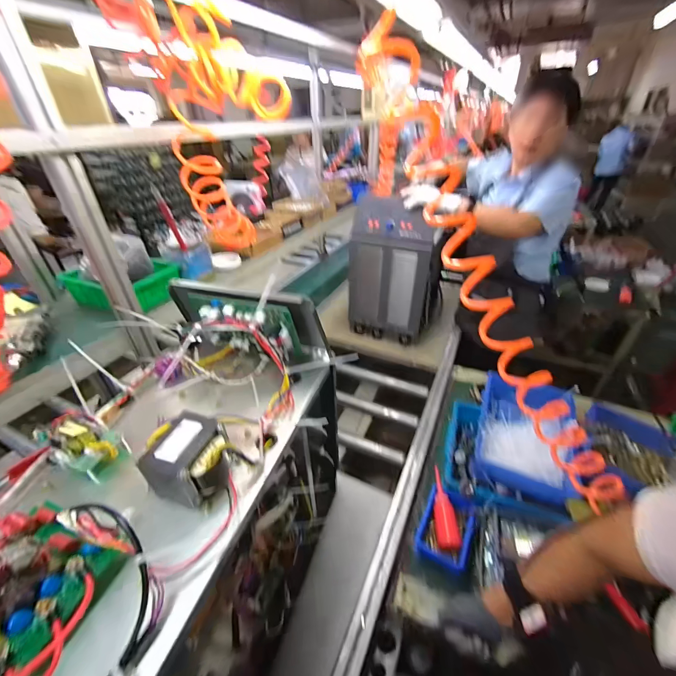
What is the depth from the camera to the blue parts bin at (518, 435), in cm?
76.6
